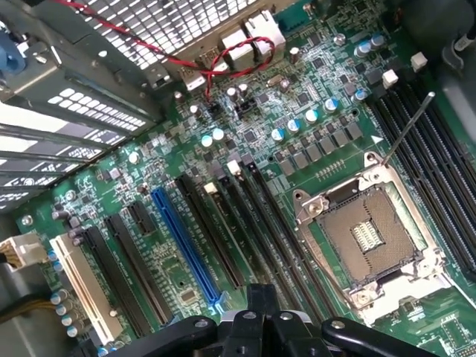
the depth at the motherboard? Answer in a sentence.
It's about 21 centimetres away.
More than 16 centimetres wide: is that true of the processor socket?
No.
